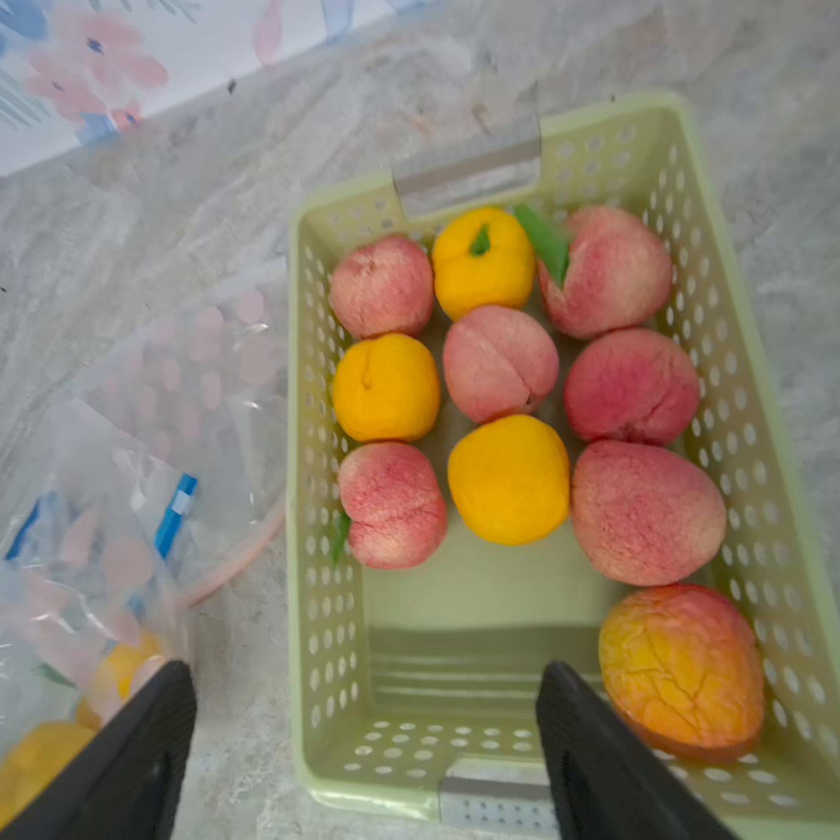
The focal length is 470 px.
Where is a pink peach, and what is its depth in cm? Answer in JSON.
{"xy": [499, 357], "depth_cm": 25.5}
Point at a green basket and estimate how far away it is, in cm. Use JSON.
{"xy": [424, 649], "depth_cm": 28.8}
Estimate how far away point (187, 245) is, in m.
0.435
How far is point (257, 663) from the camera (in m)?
0.318
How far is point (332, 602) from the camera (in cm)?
26.5
